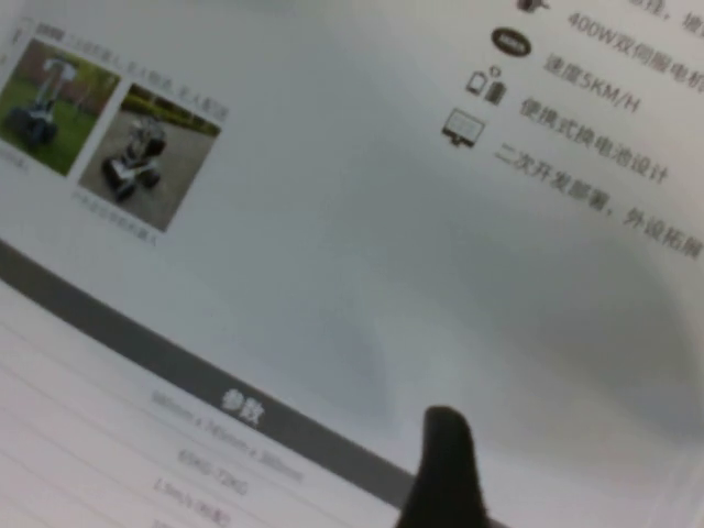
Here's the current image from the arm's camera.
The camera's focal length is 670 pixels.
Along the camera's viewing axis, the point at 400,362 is 15.2 centimeters out.
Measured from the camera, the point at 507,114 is 15.6 centimeters away.
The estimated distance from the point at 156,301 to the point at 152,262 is 1.0 centimeters.
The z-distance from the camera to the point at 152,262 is 16.4 centimeters.
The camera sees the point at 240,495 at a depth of 15.3 centimeters.
